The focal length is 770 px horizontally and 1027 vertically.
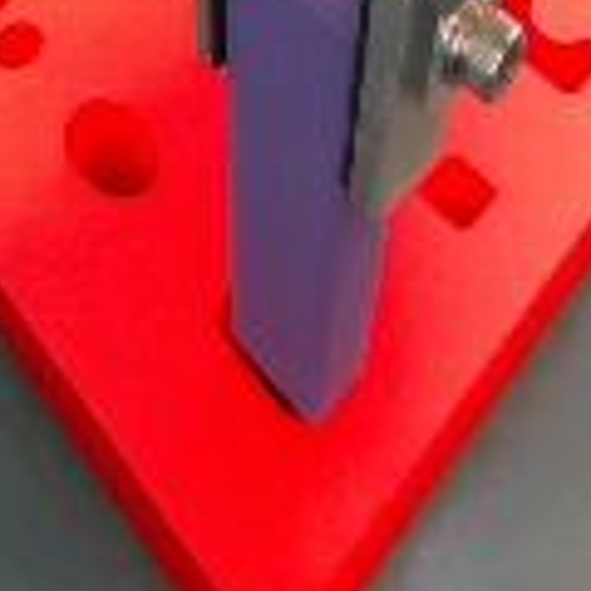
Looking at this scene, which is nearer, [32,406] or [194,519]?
[194,519]

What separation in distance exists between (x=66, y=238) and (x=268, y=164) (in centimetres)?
9.5

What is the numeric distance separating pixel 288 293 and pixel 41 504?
0.115m

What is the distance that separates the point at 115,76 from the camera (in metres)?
0.259

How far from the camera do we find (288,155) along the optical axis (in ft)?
0.500

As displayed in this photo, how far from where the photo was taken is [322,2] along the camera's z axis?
12.8 cm

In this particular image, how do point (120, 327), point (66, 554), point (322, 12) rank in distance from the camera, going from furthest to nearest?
point (66, 554) > point (120, 327) > point (322, 12)

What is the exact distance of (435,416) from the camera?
0.211 metres

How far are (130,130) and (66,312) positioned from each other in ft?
0.204

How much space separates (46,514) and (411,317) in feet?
0.405

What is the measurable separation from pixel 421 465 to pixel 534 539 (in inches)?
2.32

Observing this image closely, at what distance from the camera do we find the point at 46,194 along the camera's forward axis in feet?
0.772

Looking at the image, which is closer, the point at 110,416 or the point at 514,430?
the point at 110,416

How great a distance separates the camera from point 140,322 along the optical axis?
8.59 inches

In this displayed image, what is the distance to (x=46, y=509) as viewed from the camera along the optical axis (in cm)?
24.5

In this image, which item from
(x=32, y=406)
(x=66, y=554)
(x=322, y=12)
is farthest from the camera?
(x=32, y=406)

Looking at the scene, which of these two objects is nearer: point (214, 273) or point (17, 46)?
point (214, 273)

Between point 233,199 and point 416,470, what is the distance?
0.078 meters

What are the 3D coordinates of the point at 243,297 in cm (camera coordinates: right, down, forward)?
(-1.3, 0.0, 19.8)

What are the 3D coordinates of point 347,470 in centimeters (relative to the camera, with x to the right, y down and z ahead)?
(1.3, 3.4, 20.3)

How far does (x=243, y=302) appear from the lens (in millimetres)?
199

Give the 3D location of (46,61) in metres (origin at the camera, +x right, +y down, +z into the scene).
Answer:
(-0.086, -0.061, 0.260)

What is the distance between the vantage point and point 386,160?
5.10 inches
